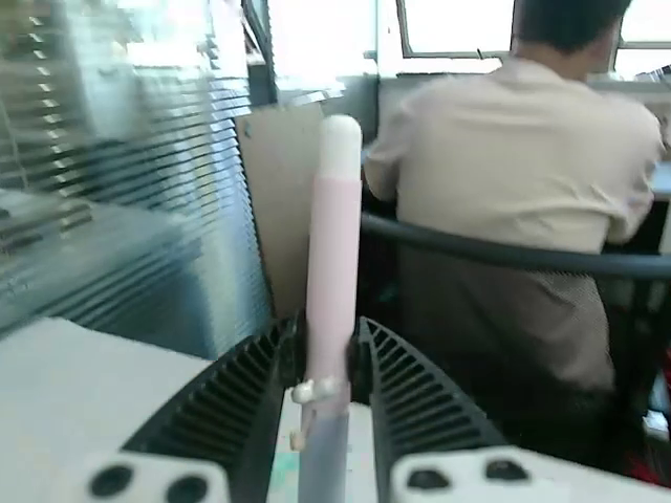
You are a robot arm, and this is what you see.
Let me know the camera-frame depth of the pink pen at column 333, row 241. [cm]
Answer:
13.0 centimetres
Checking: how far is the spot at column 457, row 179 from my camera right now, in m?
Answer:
0.733 metres
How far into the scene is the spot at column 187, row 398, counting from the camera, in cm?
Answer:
9.6 centimetres
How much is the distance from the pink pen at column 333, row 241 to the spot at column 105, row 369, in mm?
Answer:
565 millimetres
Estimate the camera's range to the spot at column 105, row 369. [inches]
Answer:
23.2 inches
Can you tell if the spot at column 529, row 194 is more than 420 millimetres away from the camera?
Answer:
yes
